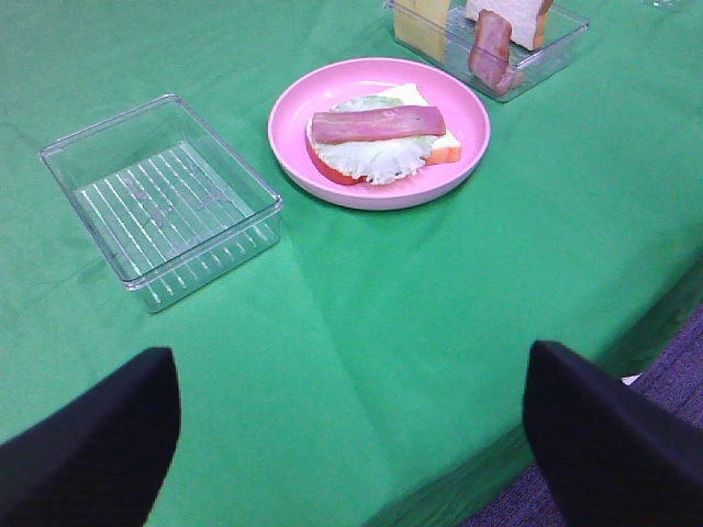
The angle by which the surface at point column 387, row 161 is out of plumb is 75°.
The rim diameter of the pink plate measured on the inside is 198 millimeters.
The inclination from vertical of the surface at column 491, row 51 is 5°.
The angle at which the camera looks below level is 53°.
